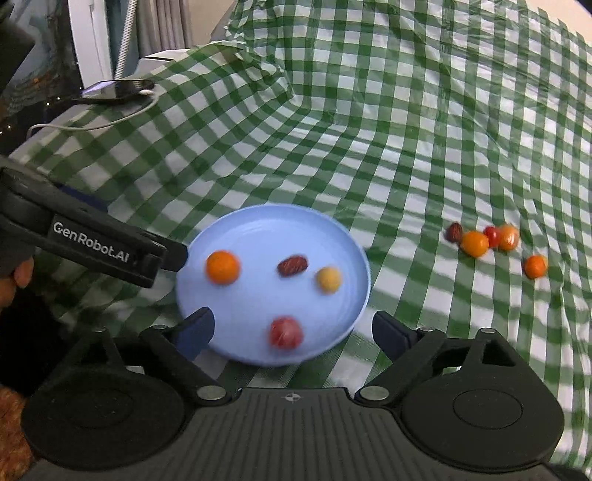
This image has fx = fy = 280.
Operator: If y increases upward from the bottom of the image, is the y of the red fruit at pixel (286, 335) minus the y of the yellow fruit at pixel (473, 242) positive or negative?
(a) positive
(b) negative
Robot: (b)
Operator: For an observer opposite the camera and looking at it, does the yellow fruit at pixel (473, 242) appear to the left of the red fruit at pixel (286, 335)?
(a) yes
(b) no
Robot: (a)
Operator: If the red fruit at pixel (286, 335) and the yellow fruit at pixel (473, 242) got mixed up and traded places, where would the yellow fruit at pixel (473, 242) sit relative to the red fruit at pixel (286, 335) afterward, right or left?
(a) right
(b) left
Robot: (b)
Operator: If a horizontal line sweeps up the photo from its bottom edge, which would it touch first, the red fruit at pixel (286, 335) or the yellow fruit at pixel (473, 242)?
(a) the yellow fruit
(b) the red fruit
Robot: (b)
